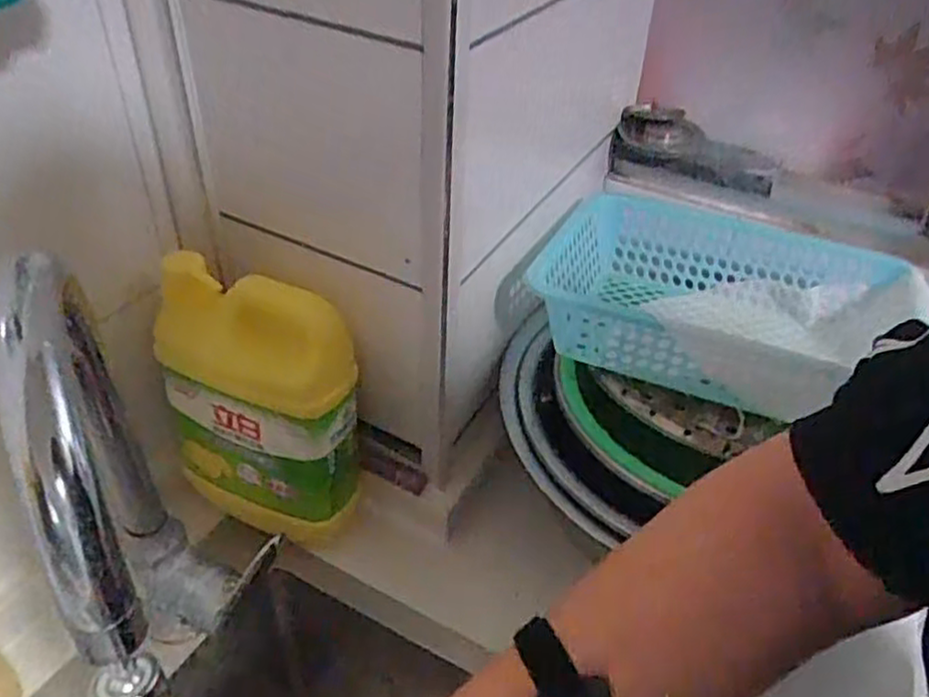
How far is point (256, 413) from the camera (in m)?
0.503
